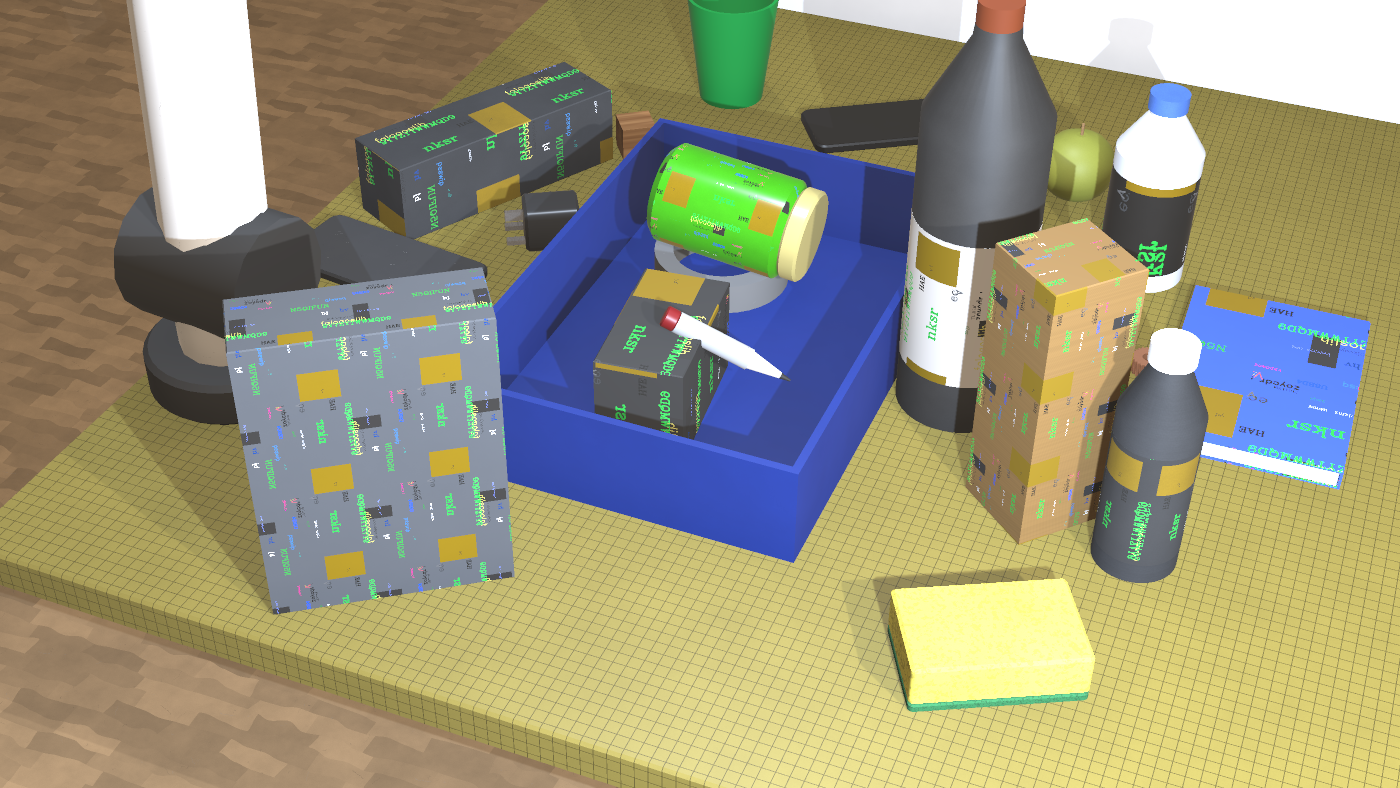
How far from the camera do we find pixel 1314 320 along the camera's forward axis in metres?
1.404

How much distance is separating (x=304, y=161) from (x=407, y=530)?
2.365 meters

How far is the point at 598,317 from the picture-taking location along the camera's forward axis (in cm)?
142.0

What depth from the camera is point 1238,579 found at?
1199 mm

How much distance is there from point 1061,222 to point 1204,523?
0.376m

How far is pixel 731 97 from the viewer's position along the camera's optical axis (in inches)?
65.99

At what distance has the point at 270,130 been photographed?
3.484 m

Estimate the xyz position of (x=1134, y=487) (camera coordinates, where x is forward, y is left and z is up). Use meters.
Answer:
(1.152, -0.269, -0.058)

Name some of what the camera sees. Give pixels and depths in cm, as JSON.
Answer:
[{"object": "bottle", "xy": [1156, 186], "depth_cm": 139.9}, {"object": "marker", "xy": [718, 342], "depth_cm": 127.1}]

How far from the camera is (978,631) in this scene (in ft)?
3.641

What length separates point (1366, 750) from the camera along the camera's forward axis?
108.5 cm

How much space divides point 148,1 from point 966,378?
1.939 ft

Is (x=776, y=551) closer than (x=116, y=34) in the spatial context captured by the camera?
Yes

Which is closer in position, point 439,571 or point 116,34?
point 439,571

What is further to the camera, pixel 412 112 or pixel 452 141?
pixel 412 112

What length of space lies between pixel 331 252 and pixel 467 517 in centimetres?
40.3

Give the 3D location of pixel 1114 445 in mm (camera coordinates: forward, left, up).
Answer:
(1154, -257, -32)

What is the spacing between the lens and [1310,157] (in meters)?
1.625
